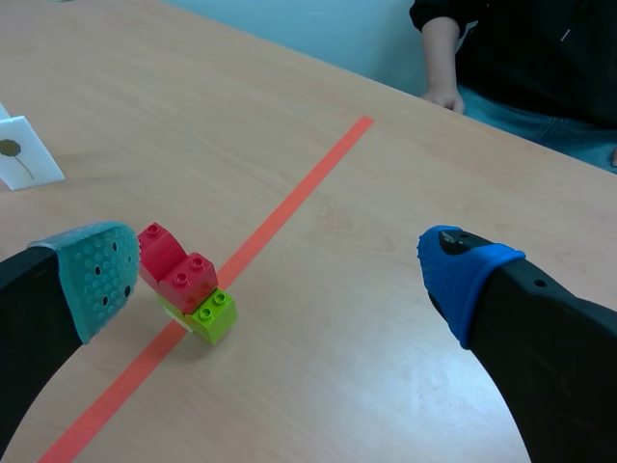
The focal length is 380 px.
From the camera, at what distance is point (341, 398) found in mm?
315

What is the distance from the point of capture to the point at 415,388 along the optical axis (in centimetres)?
32.4

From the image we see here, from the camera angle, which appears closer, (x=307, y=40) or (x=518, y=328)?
(x=518, y=328)

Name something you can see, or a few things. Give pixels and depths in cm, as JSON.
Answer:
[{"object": "little white card", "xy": [24, 155], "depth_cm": 40.6}]

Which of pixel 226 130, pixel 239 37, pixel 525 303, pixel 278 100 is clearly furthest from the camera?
pixel 239 37

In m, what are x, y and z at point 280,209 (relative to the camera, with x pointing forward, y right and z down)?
(0.436, -0.040, -0.023)

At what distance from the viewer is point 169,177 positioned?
45.7 centimetres

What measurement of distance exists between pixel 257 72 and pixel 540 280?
0.600 m

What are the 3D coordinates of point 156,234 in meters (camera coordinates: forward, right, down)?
(0.278, -0.117, 0.004)

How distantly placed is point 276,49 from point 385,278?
1.531 feet

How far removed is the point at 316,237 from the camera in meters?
0.414

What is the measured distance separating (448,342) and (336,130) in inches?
12.42

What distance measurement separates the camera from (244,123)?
52.4 cm

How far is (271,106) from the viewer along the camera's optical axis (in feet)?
1.812

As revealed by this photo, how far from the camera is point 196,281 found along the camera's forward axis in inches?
10.61

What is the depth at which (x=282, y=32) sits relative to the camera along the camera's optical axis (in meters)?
1.053

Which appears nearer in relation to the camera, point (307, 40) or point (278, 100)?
point (278, 100)

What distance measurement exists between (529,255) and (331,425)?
0.286 m
